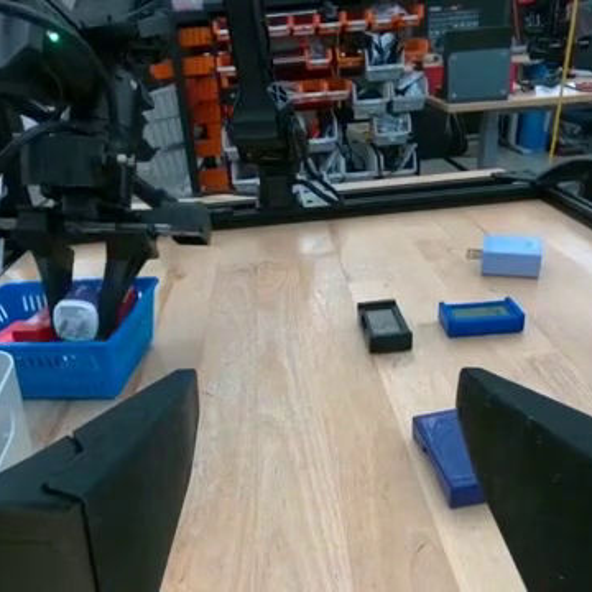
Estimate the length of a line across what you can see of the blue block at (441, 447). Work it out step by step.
Physical span ≈ 5.7 cm
Endpoints: (431, 413), (460, 506)
Span in the image = sqrt((460 - 431)^2 + (506 - 413)^2) = 97 px
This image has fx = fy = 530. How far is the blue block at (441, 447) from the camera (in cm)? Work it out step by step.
Distance = focal length * physical span / span in the image = 530 * 5.7 / 97 = 31.1 cm
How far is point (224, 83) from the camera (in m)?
2.475
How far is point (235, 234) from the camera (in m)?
0.708
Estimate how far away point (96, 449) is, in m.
0.069
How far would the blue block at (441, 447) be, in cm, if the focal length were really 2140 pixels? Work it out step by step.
Distance = focal length * physical span / span in the image = 2140 * 5.7 / 97 = 125.8 cm
